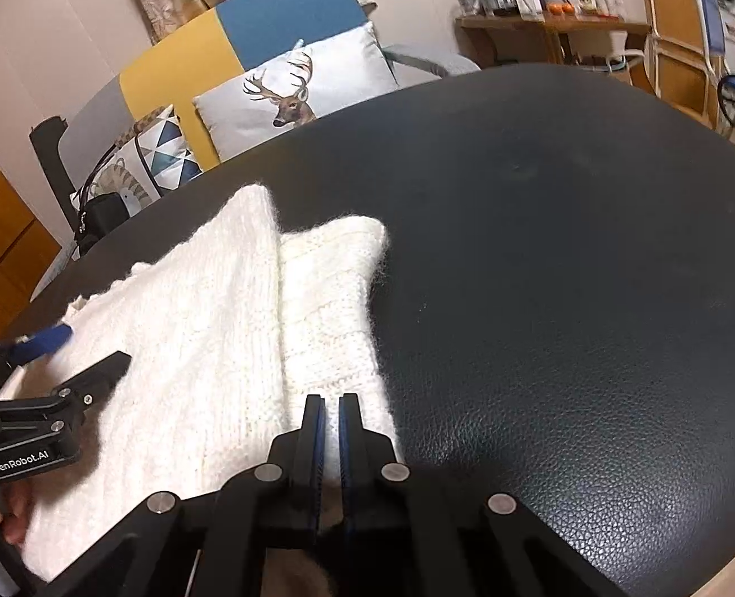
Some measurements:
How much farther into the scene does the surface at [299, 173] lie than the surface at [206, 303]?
approx. 0.15 m
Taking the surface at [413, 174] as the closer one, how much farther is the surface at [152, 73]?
approx. 0.49 m
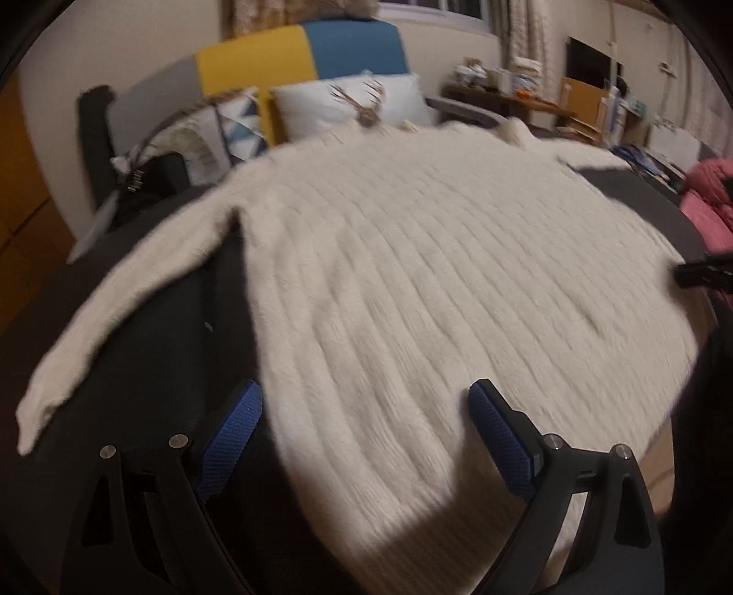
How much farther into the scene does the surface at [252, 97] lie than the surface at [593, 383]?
approx. 0.51 m
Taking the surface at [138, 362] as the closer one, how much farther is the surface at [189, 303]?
approx. 0.03 m
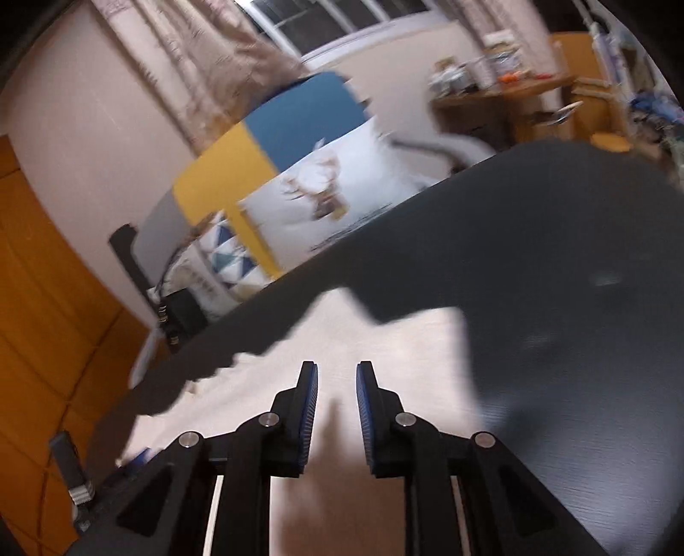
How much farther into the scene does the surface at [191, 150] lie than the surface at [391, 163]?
approx. 0.14 m
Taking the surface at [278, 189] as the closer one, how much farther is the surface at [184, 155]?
approx. 0.16 m
